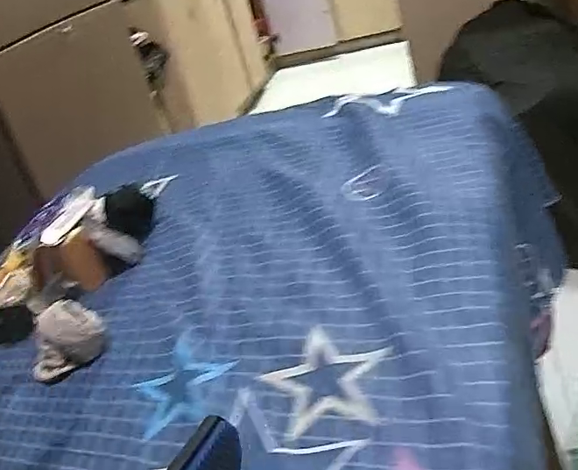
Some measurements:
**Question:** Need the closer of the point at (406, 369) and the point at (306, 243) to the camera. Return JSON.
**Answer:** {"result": "point at (406, 369)"}

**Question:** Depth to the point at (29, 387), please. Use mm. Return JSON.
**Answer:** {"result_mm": 370}

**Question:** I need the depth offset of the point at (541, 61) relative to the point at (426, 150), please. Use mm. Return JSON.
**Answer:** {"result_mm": 765}

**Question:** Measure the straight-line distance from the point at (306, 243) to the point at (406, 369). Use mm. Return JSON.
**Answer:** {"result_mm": 152}

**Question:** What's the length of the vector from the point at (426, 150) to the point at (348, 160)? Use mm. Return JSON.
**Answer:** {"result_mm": 72}

